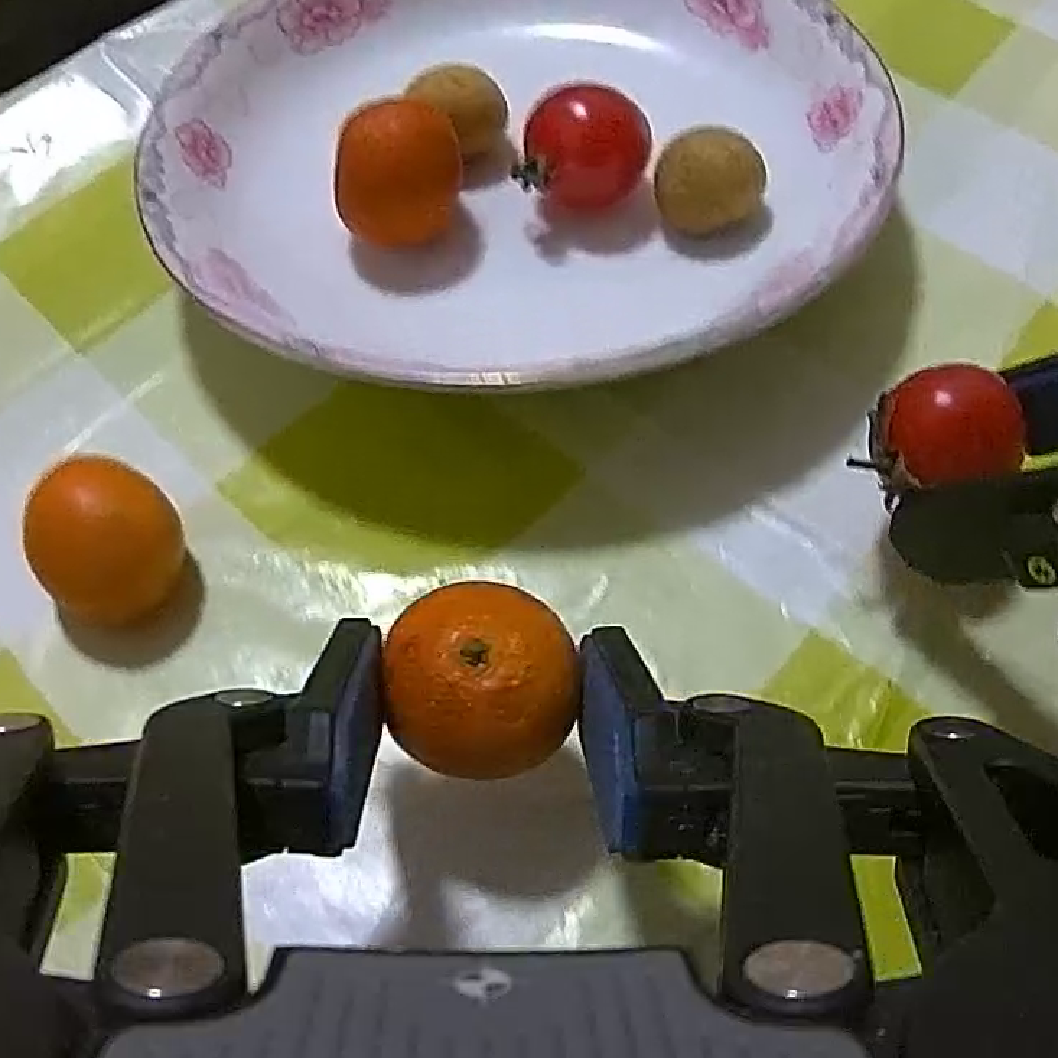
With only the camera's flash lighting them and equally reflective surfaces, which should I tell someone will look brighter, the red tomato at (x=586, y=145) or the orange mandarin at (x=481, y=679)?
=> the orange mandarin
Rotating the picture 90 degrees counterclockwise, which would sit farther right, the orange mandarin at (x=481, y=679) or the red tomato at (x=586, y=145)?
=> the orange mandarin
